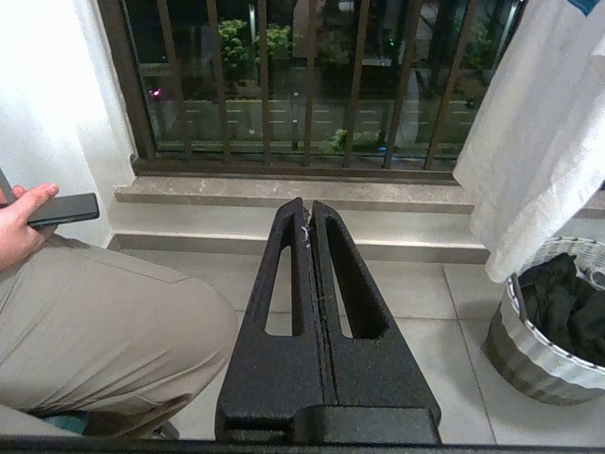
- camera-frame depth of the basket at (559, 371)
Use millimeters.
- 929 mm
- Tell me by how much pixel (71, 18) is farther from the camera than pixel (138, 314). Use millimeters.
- 455 mm
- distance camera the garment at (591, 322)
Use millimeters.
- 944 mm
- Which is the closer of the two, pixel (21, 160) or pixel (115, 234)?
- pixel (21, 160)
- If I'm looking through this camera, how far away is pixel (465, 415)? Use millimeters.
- 1085 mm
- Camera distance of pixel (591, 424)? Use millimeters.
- 1080 mm
